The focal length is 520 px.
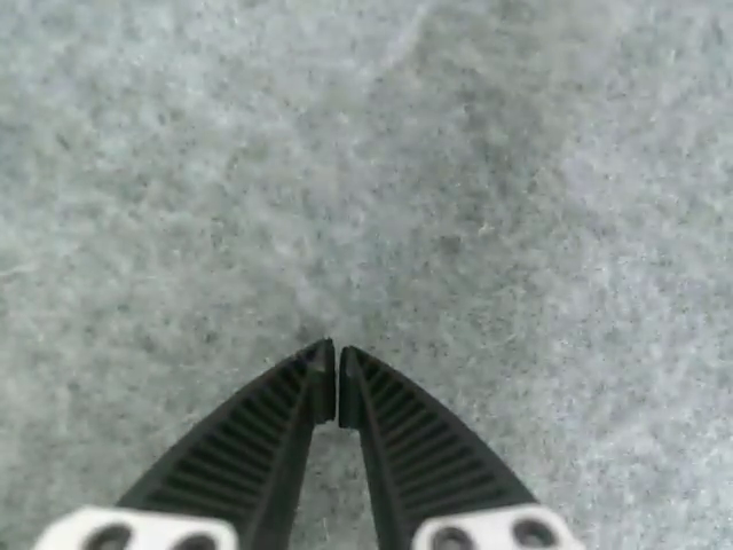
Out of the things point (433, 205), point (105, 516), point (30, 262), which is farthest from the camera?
point (433, 205)

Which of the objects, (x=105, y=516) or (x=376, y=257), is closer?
(x=105, y=516)

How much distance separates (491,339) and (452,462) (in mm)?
60

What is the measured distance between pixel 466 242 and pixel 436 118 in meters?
0.03

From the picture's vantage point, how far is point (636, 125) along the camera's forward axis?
153 mm

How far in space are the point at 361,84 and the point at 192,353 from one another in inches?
3.11

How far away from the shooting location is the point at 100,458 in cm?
11.8

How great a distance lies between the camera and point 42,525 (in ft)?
0.38

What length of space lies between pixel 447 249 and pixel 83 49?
10.0 cm

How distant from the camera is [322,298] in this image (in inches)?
5.14

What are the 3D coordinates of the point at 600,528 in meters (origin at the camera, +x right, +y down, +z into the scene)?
(0.068, 0.074, 0.147)

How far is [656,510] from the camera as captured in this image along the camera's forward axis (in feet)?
0.50

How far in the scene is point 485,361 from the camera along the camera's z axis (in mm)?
141

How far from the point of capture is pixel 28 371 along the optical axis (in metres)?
0.12

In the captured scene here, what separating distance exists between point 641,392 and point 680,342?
0.065ft

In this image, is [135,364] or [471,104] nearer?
[135,364]

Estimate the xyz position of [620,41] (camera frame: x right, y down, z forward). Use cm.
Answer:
(7.6, -6.6, 15.2)

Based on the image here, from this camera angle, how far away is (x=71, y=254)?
0.386 ft

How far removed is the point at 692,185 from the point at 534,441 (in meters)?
0.09

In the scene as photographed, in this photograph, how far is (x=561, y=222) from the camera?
147mm

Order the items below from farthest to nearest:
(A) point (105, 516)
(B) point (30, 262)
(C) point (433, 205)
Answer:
(C) point (433, 205) > (B) point (30, 262) > (A) point (105, 516)

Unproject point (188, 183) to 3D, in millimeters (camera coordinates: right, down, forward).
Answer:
(-41, -20, 124)

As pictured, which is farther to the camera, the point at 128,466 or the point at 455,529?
the point at 128,466
